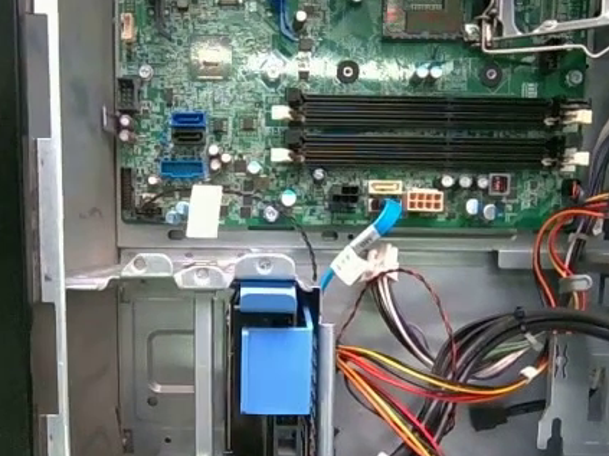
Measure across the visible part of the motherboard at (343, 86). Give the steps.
Actual span ≈ 24.3 cm
Endpoints: (117, 86), (583, 86)
Span in the image = 583 - 117 = 466 px
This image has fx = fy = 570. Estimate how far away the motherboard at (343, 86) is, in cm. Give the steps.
Distance = focal length * actual span / span in the image = 570 * 24.3 / 466 = 29.7 cm
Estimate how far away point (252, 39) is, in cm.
29.3
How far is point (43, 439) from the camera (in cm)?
16.0
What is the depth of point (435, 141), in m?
0.294
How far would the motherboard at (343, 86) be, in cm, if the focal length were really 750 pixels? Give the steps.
Distance = focal length * actual span / span in the image = 750 * 24.3 / 466 = 39.1 cm
